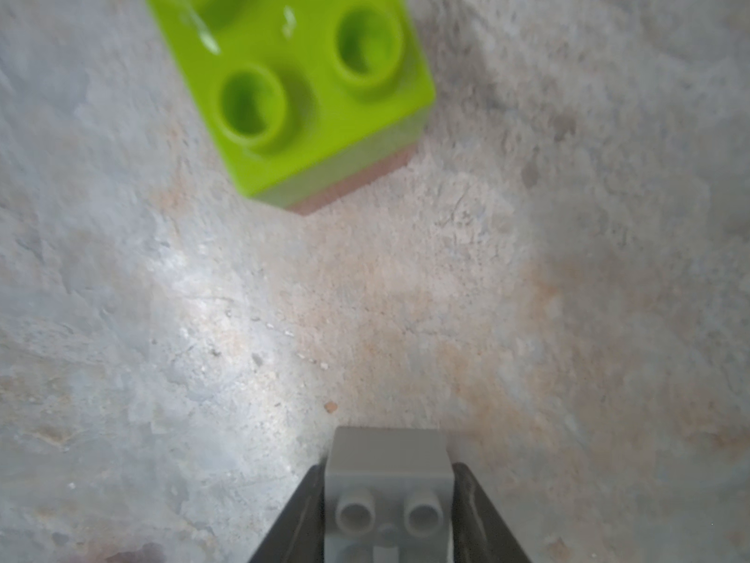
does the green brick at (x=300, y=97) fall within 0.2 m of gripper tips
Return a boolean.
true
